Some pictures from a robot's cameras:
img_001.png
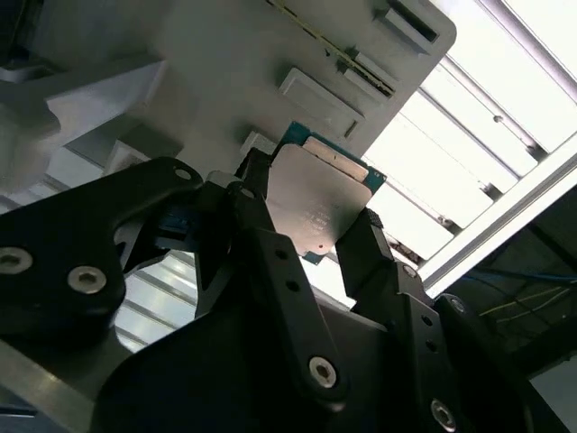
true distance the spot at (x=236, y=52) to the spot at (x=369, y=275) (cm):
16.4
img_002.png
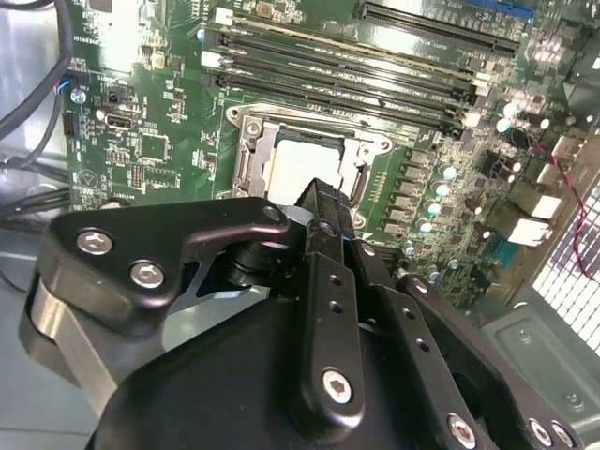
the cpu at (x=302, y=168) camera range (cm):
23.0
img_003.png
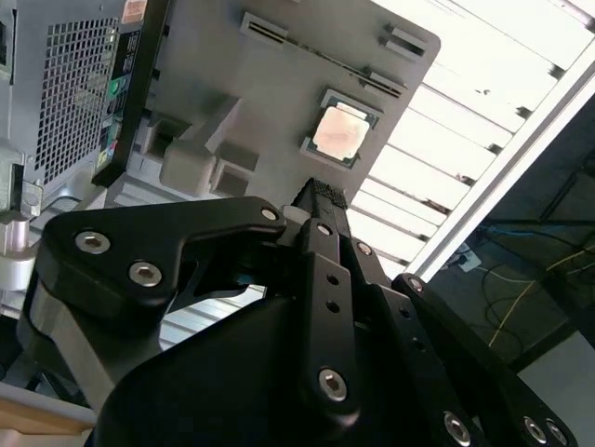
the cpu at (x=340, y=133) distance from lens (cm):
33.6
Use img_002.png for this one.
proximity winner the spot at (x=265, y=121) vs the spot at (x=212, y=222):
spot at (x=212, y=222)
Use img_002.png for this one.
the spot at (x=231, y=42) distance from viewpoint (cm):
19.6
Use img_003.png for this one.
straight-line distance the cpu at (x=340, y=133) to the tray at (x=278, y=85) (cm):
7.1
